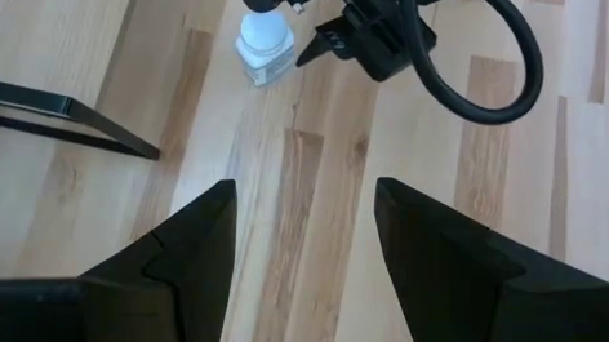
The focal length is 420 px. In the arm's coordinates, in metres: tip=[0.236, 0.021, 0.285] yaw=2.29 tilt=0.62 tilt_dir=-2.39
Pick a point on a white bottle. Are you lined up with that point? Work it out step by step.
White bottle: pixel (265, 44)
Going straight down, the gripper lands at: (284, 231)
Gap right in the image ≈ -0.017 m
Gap up in the image ≈ 0.149 m
Image right, in the arm's axes = (cos(yaw), sin(yaw)) = (cos(2.29), sin(2.29)) = (-0.659, 0.752)
Image up, in the arm's axes = (-sin(yaw), cos(yaw)) = (-0.752, -0.659)
Move = gap right × image right + gap up × image up = -0.017 × (-0.659, 0.752) + 0.149 × (-0.752, -0.659) = (-0.101, -0.111) m
Target = tip + move = (0.236, 0.021) + (-0.101, -0.111) = (0.135, -0.090) m
Length of the move = √((-0.101)² + (-0.111)²) = 0.150 m
Lined up (within 0.02 m)? 0.150 ≥ 0.02, so no
